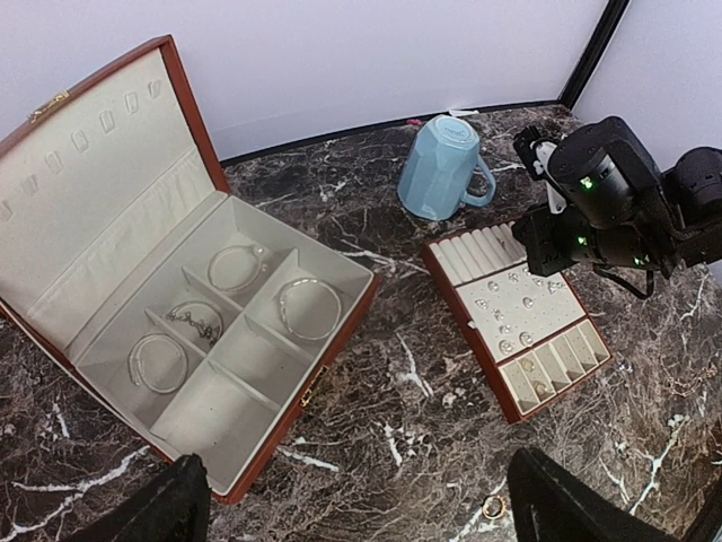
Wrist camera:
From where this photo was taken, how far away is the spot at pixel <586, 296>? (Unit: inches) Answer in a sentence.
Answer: The spot at pixel <586, 296> sits 17.2 inches from the camera.
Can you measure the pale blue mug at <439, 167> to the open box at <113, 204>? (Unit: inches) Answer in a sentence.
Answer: A straight line from the pale blue mug at <439, 167> to the open box at <113, 204> would be 12.7 inches long.
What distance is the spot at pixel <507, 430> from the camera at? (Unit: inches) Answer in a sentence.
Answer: Along the camera's viewing axis, the spot at pixel <507, 430> is 13.3 inches out.
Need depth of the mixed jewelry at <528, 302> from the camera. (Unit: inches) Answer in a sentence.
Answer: From the lens, the mixed jewelry at <528, 302> is about 15.4 inches away.
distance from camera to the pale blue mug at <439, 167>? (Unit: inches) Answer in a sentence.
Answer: In camera coordinates, the pale blue mug at <439, 167> has a depth of 15.8 inches.
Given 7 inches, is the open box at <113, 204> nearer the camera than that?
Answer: no
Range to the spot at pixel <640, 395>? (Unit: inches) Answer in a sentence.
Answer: The distance between the camera and the spot at pixel <640, 395> comes out to 14.5 inches.
